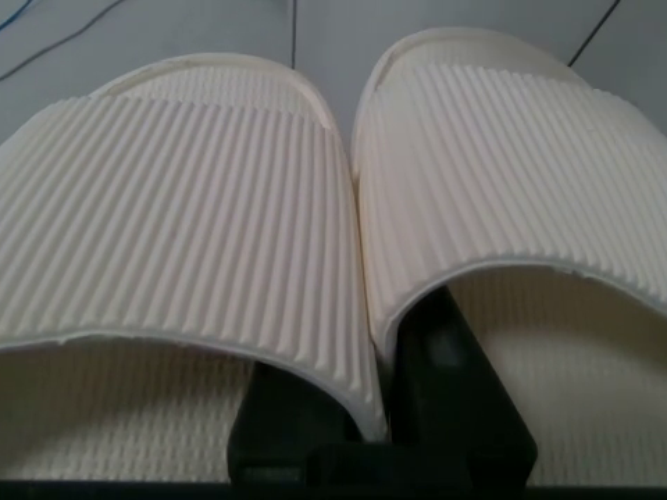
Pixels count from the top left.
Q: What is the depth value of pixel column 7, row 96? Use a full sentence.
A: The camera sees pixel column 7, row 96 at a depth of 81.3 cm.
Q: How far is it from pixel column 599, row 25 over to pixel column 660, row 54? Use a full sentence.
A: As the crow flies, pixel column 599, row 25 to pixel column 660, row 54 is 3.3 cm.
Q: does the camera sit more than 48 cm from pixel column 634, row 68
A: Nope.
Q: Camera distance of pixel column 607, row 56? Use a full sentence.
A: The z-distance from the camera to pixel column 607, row 56 is 23.1 cm.
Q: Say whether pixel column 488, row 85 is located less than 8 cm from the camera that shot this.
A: Nope.
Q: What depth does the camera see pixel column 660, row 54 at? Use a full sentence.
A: The camera sees pixel column 660, row 54 at a depth of 21.2 cm.
